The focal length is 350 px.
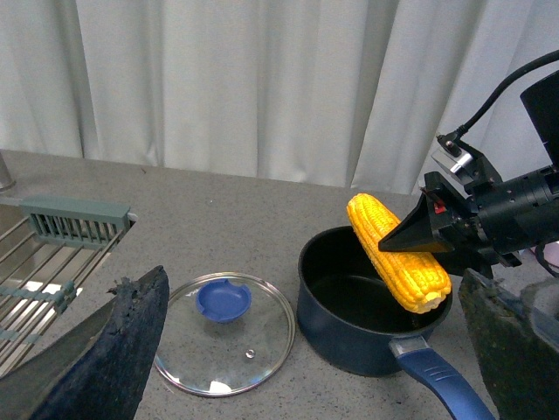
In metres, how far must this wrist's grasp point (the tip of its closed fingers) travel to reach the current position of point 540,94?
0.219

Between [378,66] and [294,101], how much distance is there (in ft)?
0.513

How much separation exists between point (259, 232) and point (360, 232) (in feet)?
0.830

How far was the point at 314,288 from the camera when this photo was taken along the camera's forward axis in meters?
0.463

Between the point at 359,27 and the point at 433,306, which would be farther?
the point at 359,27

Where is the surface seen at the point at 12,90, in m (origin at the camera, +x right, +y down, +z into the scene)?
(-0.537, -0.252, 0.697)

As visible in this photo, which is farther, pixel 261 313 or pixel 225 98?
pixel 225 98

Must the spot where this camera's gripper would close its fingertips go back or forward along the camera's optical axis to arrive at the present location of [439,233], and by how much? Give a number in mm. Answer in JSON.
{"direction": "forward", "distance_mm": 160}

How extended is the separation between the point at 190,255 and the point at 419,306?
344mm

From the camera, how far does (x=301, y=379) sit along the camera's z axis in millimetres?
370

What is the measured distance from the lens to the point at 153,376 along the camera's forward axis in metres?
0.360

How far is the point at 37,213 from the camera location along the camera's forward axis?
623mm

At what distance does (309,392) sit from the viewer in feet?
1.175

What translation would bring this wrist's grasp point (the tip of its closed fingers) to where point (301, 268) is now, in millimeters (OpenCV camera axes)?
(15, 41, 292)

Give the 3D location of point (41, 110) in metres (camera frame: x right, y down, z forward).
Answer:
(-0.492, -0.217, 0.716)

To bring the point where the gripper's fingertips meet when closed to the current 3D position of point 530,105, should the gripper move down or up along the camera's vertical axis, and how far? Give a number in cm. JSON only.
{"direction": "up", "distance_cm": 9.1}

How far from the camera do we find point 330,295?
46.2cm

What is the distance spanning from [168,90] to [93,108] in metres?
0.170

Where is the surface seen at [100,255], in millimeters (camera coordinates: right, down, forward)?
(-302, 68, 585)

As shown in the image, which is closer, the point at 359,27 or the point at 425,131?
the point at 359,27

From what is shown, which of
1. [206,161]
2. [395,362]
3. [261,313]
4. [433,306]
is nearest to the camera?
[433,306]

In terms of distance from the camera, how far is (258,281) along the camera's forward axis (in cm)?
48.1

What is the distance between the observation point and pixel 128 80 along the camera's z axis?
0.657 meters

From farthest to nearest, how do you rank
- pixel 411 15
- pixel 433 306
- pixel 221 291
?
pixel 411 15 → pixel 221 291 → pixel 433 306

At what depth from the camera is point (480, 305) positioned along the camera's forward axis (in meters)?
0.089

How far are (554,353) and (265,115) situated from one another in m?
0.650

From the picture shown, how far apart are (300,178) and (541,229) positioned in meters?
0.523
